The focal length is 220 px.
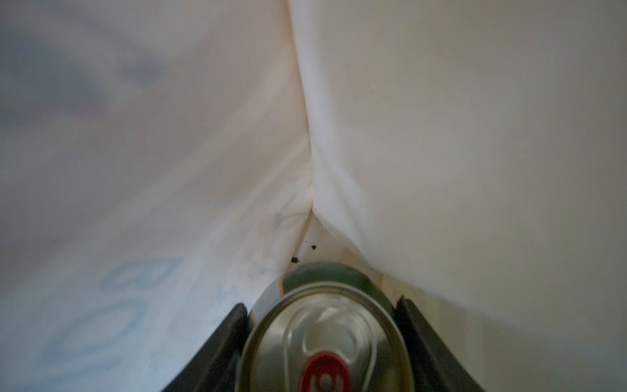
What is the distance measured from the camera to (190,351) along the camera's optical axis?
0.551ft

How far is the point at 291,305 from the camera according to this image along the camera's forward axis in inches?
3.00

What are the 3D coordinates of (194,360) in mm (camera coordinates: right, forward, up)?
(-37, 64, -46)

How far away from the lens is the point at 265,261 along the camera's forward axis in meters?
0.185

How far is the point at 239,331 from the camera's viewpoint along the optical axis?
8.3 cm

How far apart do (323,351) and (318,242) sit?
11.9 centimetres

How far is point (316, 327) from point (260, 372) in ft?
0.075

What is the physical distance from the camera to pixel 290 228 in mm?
193

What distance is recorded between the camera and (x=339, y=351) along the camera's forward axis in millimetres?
73

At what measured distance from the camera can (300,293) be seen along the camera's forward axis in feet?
0.252

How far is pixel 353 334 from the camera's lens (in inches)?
2.92

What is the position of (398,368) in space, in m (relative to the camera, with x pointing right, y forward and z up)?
(0.023, 0.066, -0.050)

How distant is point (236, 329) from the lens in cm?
8.1

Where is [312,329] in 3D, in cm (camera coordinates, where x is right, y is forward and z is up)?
(-0.3, 7.5, -4.5)
